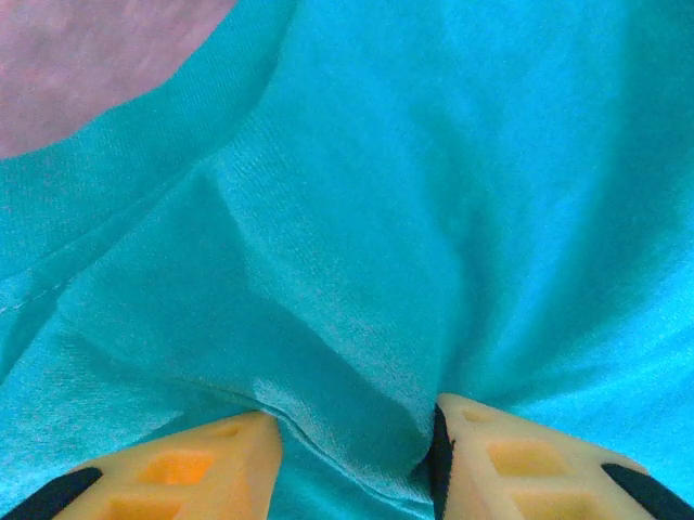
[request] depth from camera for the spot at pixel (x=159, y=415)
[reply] I'd estimate 8.7 cm.
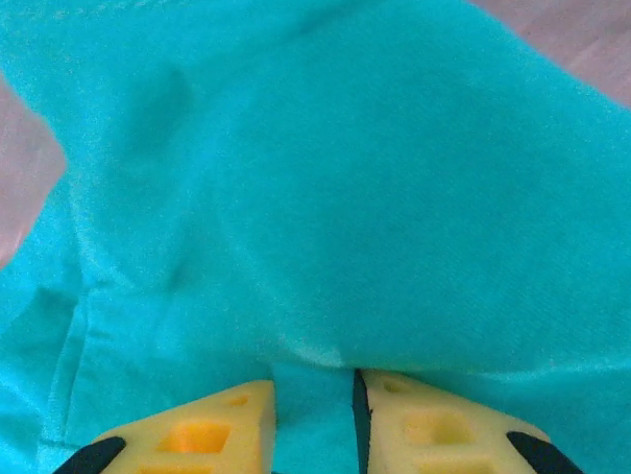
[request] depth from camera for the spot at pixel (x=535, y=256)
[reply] I'd estimate 8.1 cm.
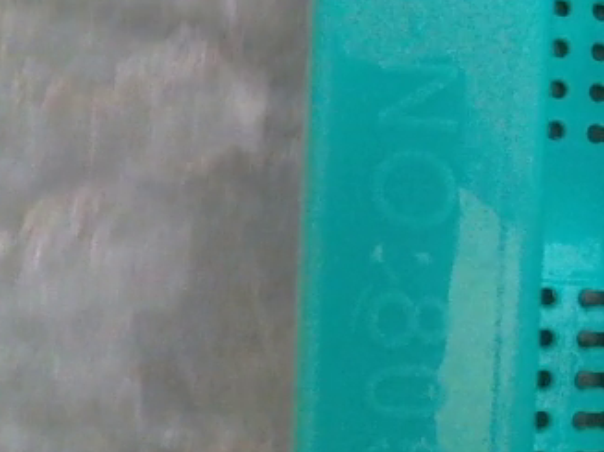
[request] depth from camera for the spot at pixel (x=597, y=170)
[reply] I'd estimate 14.1 cm.
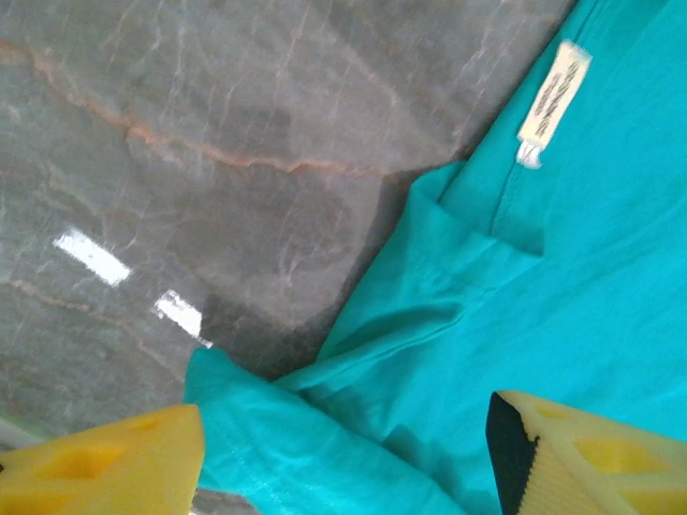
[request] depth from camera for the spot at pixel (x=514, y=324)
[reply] I'd estimate 19.8 cm.
